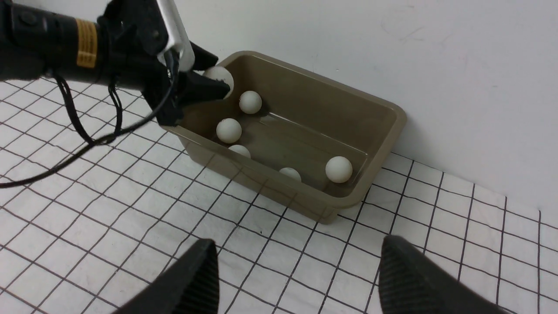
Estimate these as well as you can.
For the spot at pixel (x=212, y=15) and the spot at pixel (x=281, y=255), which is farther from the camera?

Farther: the spot at pixel (x=212, y=15)

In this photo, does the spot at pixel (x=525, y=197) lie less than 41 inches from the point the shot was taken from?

yes

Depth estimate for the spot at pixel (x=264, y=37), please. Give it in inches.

Somewhere near 25.6 inches.

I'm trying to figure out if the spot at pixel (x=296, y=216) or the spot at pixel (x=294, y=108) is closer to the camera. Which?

It's the spot at pixel (x=296, y=216).

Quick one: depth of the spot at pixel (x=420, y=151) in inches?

25.4 inches.

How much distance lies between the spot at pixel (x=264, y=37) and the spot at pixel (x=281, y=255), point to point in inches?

Roughly 14.0 inches.

